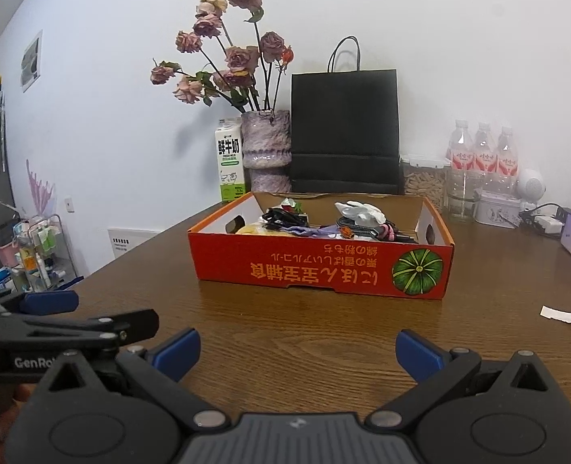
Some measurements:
Could you work out the distance between the spot at (490, 84) and the spot at (51, 160)? In cm, please. Format: JSON -> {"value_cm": 206.5}
Give me the direct distance from the spot at (332, 250) to the spot at (207, 361). In cm, please. Format: JSON -> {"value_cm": 17.9}
Tell me how far into the scene the spot at (207, 361) sits, measured from the camera. In cm, please. Format: JSON -> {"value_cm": 25.8}
Quick one: depth of the spot at (51, 160)? In cm, please. Format: JSON -> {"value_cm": 135.4}
What's the depth to the spot at (542, 136)? In cm, please. Format: JSON -> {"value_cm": 53.7}
What's the camera depth reading for the spot at (490, 84)? In cm, please. Format: JSON -> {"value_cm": 56.0}
What's the depth of the spot at (332, 250) in this frame? In cm, please. Format: JSON -> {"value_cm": 33.4}
Please tell me the depth of the spot at (267, 174) as seen from the camera. In cm, please. Format: JSON -> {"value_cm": 76.6}
